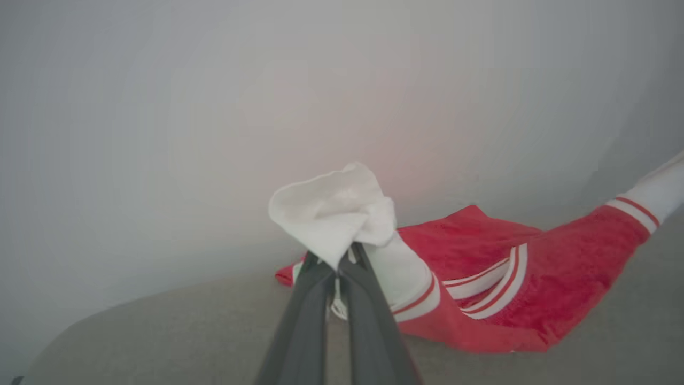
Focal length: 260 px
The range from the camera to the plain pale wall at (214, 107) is 28.5 centimeters.
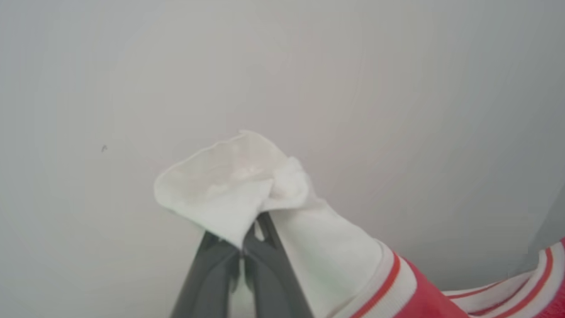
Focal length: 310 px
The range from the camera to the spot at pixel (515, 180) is 50.3 centimeters.
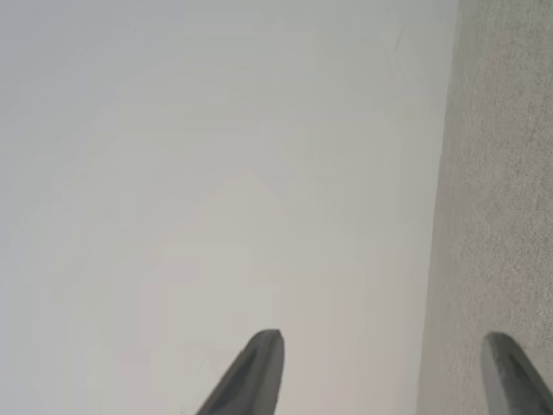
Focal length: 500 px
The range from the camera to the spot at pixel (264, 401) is 9.4 centimeters.
